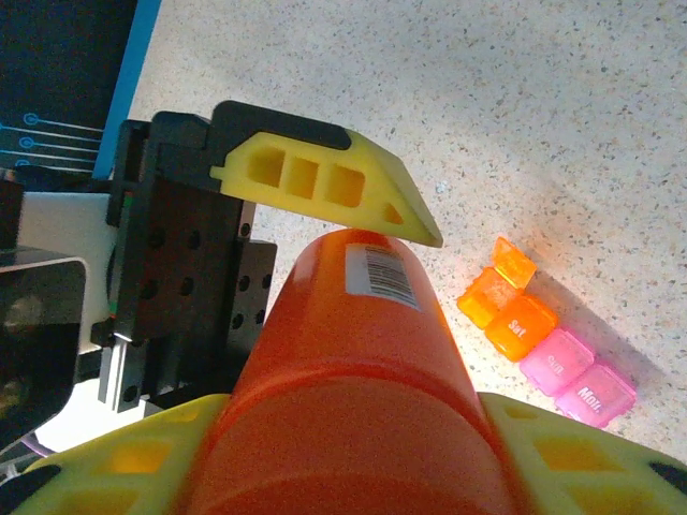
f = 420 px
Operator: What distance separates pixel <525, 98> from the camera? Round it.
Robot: The depth is 28 cm.
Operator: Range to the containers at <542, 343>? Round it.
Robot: Looks like 26 cm.
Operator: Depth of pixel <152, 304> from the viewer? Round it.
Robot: About 14 cm.
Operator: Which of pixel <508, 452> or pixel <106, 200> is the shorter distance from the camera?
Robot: Going with pixel <508, 452>.
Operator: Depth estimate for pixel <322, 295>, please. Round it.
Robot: It's roughly 9 cm from the lens.
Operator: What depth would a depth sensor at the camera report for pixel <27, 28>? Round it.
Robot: It's 52 cm away.
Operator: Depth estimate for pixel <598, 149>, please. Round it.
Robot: The depth is 26 cm.
